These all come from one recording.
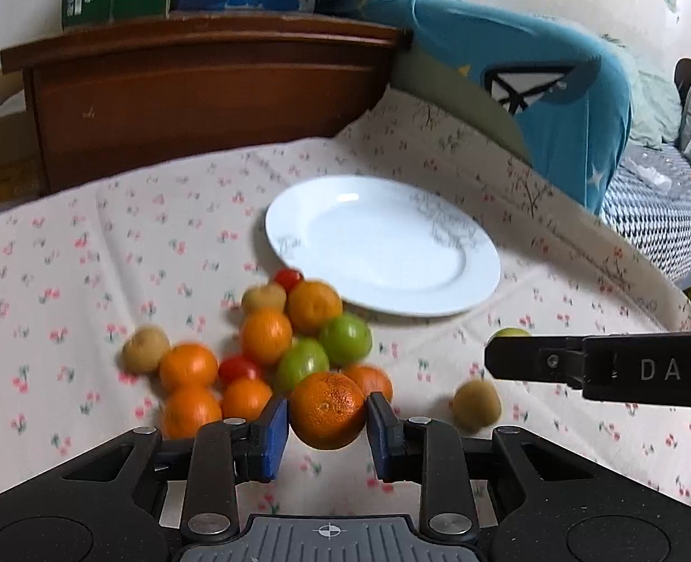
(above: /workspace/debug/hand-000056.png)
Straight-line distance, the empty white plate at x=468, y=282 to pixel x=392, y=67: 362mm.
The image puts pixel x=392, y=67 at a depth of 520mm.
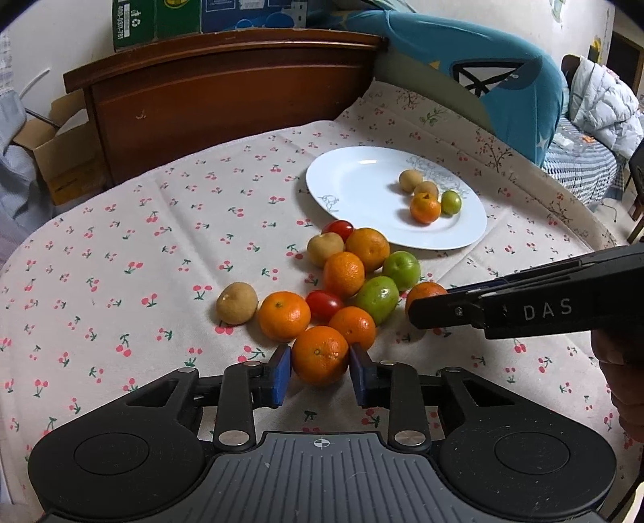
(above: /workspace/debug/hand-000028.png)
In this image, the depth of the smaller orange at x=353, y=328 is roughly 173mm.
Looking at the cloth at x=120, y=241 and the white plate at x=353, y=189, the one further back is the white plate.
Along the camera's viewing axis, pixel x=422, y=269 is 245mm out.
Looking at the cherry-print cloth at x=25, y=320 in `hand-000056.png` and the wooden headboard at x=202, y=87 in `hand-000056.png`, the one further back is the wooden headboard.
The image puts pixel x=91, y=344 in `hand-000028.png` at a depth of 167mm.
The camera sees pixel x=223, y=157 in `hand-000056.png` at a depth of 441mm.
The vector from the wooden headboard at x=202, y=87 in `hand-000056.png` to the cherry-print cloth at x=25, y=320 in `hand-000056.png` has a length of 317mm.
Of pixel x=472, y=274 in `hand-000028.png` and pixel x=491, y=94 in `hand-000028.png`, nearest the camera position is pixel x=472, y=274 in `hand-000028.png`.
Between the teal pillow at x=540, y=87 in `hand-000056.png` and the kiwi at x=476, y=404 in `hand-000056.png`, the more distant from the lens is the teal pillow.
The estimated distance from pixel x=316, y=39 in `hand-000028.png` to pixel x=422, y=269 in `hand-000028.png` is 365mm.
